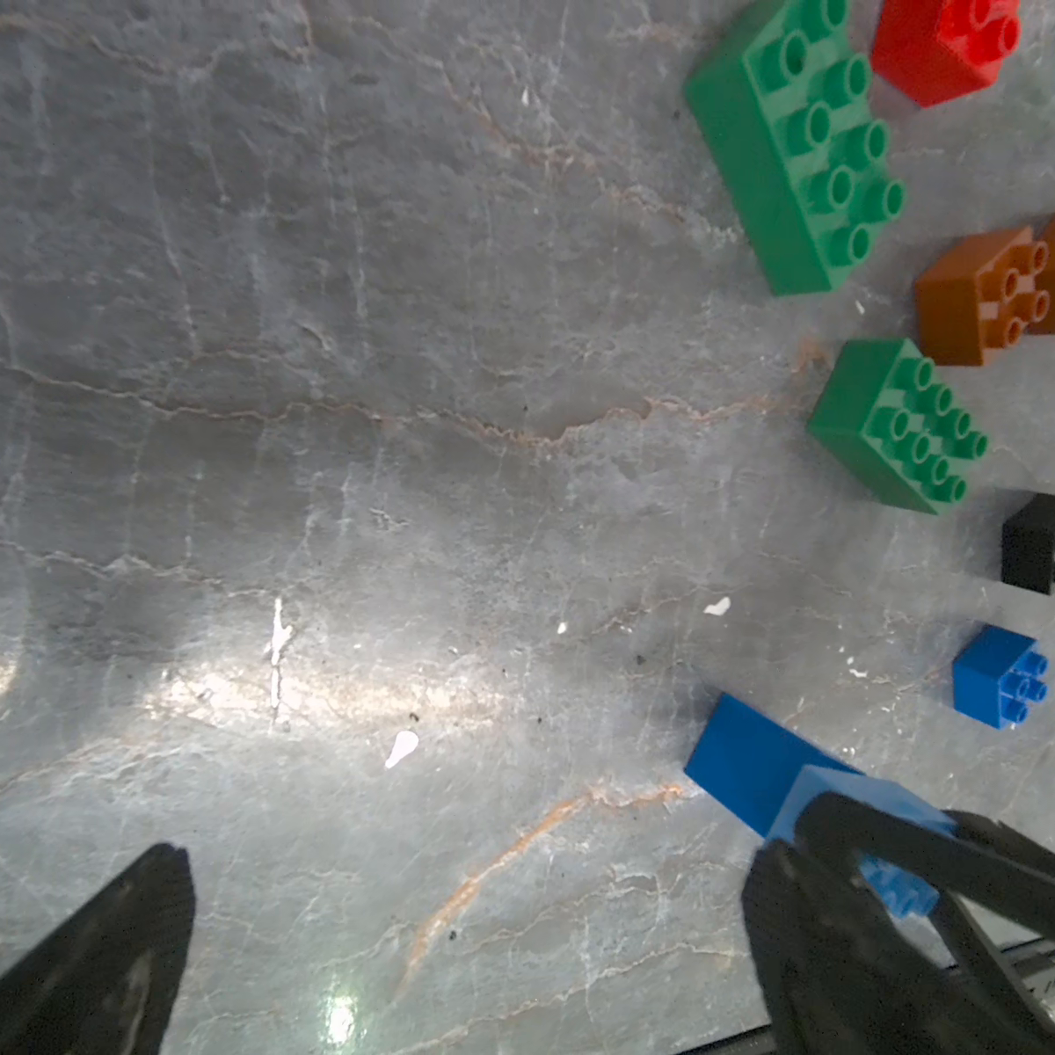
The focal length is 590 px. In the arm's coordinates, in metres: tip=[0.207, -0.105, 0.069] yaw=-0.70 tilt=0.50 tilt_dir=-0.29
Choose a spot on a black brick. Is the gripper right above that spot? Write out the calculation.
Black brick: pixel (1047, 545)
Going straight down, the gripper lands at: (354, 682)
Gap right in the picture ≈ 0.310 m
Gap up in the picture ≈ -0.003 m
Picture right, in the arm's axes = (cos(yaw), sin(yaw)) = (cos(-0.70), sin(-0.70)) = (0.765, -0.644)
Picture up, in the arm's axes = (-sin(yaw), cos(yaw)) = (0.644, 0.765)
Move = gap right × picture right + gap up × picture up = 0.310 × (0.765, -0.644) + (-0.003) × (0.644, 0.765) = (0.235, -0.202) m
New position = tip + move = (0.207, -0.105) + (0.235, -0.202) = (0.442, -0.307) m
Distance to move = √(0.235² + (-0.202)²) = 0.310 m
Lined up (within 0.02 m)? 0.310 ≥ 0.02, so no
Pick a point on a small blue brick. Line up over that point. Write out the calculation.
Small blue brick: pixel (998, 675)
Going straight down, the gripper lands at: (354, 682)
Gap right in the picture ≈ 0.293 m
Gap up in the picture ≈ -0.059 m
Picture right, in the arm's axes = (cos(yaw), sin(yaw)) = (cos(-0.70), sin(-0.70)) = (0.765, -0.644)
Picture up, in the arm's axes = (-sin(yaw), cos(yaw)) = (0.644, 0.765)
Move = gap right × picture right + gap up × picture up = 0.293 × (0.765, -0.644) + (-0.059) × (0.644, 0.765) = (0.186, -0.234) m
New position = tip + move = (0.207, -0.105) + (0.186, -0.234) = (0.393, -0.339) m
Distance to move = √(0.186² + (-0.234)²) = 0.299 m
Already lined up (within 0.02 m)? 0.299 ≥ 0.02, so no
